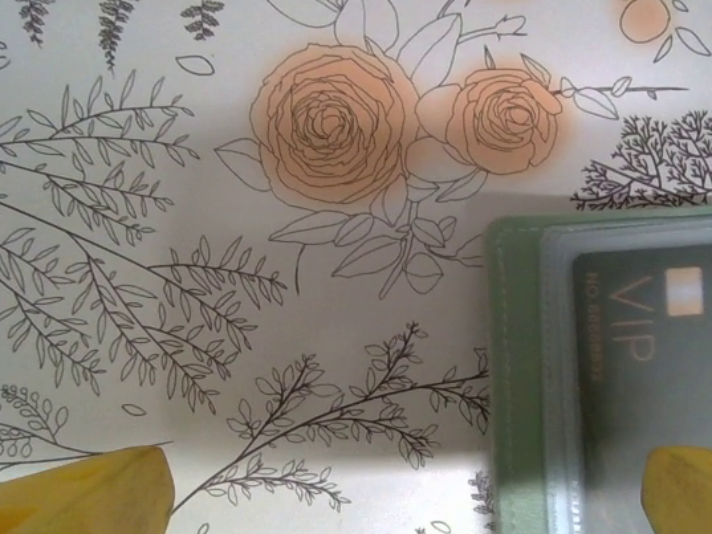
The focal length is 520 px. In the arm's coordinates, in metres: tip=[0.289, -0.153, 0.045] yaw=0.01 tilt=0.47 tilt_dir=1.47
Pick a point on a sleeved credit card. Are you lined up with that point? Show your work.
Sleeved credit card: pixel (651, 358)
Where the gripper would land: (418, 420)
Error right in the image ≈ 0.054 m
Error up in the image ≈ 0.015 m
Image right, in the arm's axes = (cos(yaw), sin(yaw)) = (cos(0.01), sin(0.01)) = (1.000, 0.010)
Image up, in the arm's axes = (-sin(yaw), cos(yaw)) = (-0.010, 1.000)
Move = error right * image right + error up * image up = 0.054 * (1.000, 0.010) + 0.015 * (-0.010, 1.000) = (0.054, 0.016) m
Goal = tip + move = (0.289, -0.153) + (0.054, 0.016) = (0.343, -0.137) m
Distance to move = sqrt(0.054^2 + 0.016^2) = 0.056 m
Lined up (within 0.02 m)? 0.056 >= 0.02, so no
